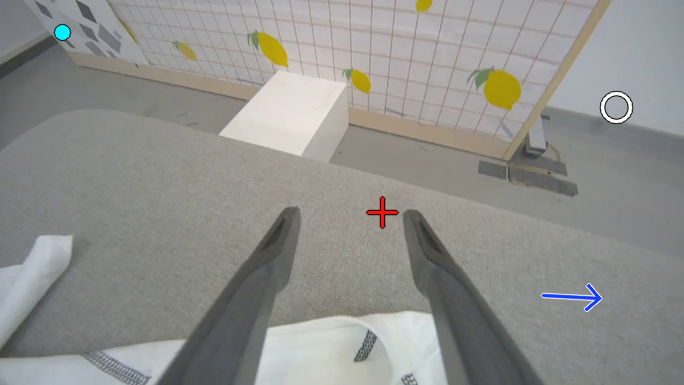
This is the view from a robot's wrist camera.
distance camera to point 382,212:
23 cm.
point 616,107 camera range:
68 cm.
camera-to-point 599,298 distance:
18 cm.
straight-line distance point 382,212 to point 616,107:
86 cm.
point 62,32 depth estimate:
99 cm.
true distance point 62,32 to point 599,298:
171 cm.
